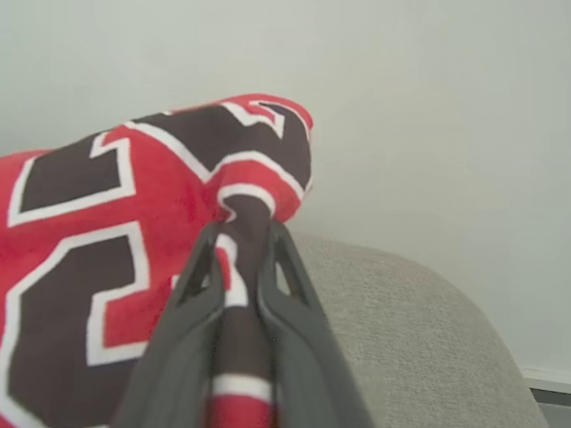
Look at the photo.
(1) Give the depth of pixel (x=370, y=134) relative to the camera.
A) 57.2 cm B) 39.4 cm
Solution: B
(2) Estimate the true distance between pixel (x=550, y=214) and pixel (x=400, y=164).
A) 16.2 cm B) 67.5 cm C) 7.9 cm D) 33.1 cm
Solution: A
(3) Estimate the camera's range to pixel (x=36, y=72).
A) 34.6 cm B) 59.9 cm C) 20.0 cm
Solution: A
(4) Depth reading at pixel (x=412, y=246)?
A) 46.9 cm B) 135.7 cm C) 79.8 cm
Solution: A
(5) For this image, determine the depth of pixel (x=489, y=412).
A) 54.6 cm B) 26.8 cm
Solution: B
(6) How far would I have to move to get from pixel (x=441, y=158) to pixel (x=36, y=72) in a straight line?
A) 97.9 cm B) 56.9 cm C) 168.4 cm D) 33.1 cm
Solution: D
